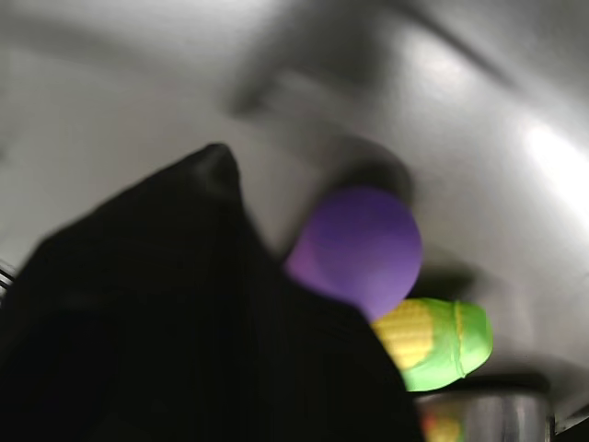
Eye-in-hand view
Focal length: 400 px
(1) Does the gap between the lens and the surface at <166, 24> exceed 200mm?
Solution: no
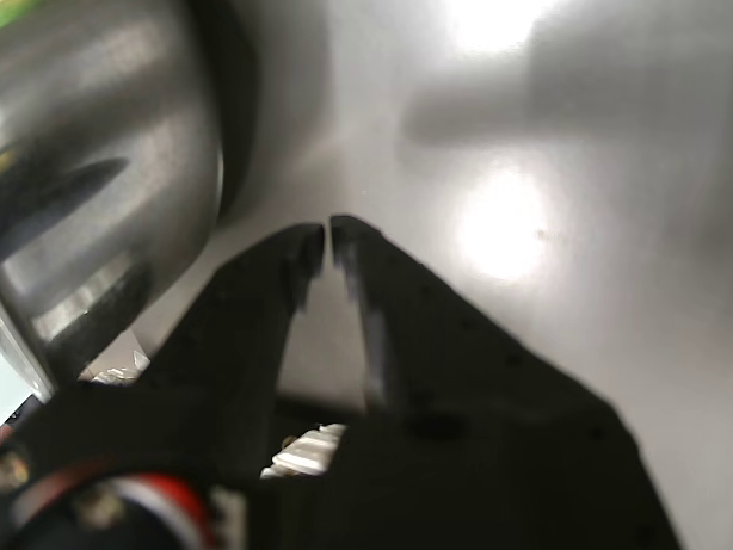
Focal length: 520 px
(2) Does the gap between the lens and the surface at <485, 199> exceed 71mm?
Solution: yes
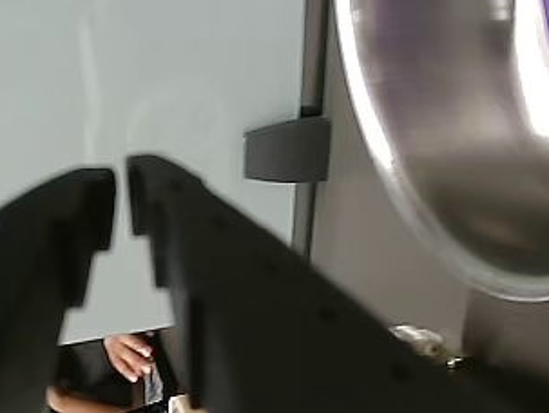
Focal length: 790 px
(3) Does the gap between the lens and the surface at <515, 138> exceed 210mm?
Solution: yes
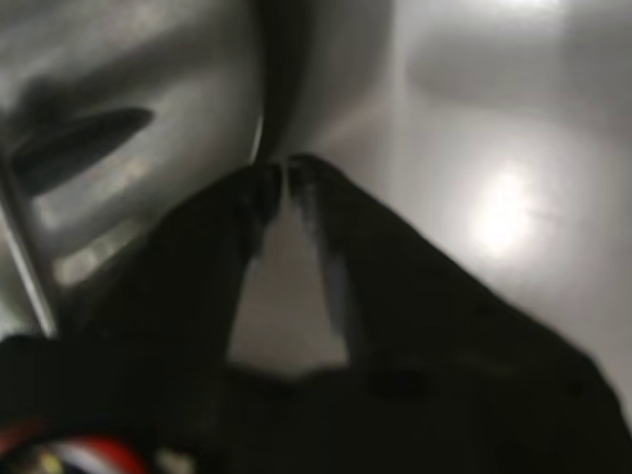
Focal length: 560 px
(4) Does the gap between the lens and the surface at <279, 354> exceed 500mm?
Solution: no
